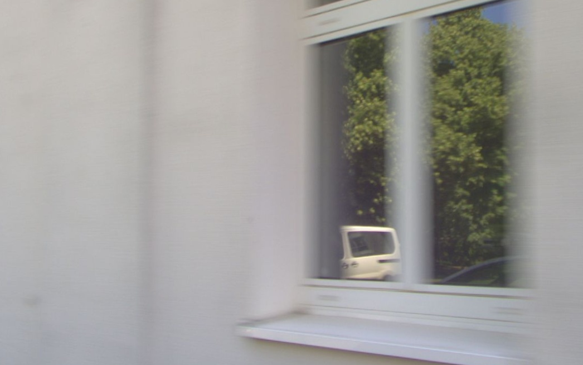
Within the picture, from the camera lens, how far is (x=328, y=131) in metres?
3.03

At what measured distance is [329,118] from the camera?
2975 millimetres

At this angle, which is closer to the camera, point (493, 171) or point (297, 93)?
point (297, 93)

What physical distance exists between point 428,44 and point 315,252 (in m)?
1.05

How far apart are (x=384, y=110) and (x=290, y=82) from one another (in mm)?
4977

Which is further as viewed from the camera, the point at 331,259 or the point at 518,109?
the point at 518,109

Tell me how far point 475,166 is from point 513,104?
0.95 meters

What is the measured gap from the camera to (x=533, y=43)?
202 centimetres

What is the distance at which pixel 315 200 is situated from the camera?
106 inches

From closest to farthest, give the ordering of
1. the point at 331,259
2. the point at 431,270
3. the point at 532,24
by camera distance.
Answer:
the point at 532,24 → the point at 431,270 → the point at 331,259

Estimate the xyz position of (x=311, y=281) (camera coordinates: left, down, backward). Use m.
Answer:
(-0.10, 0.46, -2.65)

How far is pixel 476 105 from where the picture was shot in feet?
23.0

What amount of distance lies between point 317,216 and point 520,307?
2.70m

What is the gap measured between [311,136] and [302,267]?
625mm

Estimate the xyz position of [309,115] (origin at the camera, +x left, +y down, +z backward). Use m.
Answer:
(-0.09, -0.32, -2.77)

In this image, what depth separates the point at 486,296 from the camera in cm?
633

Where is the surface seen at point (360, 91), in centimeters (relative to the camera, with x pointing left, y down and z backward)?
(-82, -102, -649)

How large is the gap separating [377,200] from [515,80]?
224 centimetres

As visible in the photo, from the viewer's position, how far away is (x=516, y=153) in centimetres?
628

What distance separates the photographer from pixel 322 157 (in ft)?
9.16

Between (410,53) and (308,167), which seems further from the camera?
(308,167)

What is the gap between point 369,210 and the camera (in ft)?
23.2

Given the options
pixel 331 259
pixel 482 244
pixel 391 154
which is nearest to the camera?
pixel 331 259
